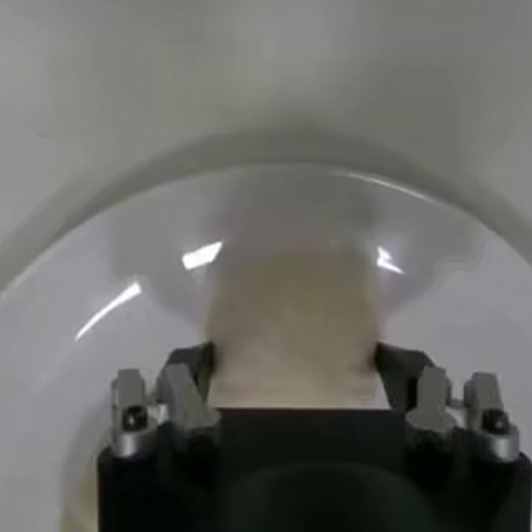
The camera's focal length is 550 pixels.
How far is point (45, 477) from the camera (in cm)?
23.0
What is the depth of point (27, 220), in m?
0.242
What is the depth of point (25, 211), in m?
0.242
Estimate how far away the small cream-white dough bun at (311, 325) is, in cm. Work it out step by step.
Actual size: about 7.8 cm
Edges: (206, 325), (378, 325)
Size in pixels = 378 - 206 = 172 px
Distance = focal length * actual size / size in pixels = 550 * 7.8 / 172 = 24.9 cm
